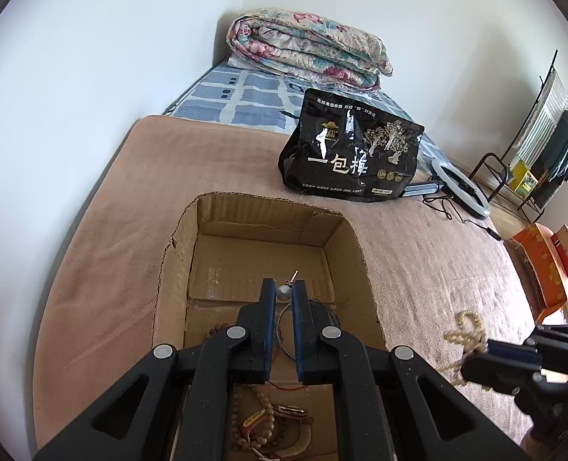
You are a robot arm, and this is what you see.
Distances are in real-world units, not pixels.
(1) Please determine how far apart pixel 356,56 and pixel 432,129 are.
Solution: About 116.7 cm.
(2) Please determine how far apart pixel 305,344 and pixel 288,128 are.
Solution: About 50.9 cm.
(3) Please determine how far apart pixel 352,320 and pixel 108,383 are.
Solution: About 24.2 cm.
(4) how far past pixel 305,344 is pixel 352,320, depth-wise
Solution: About 13.8 cm.
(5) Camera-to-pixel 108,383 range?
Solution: About 13.2 cm.
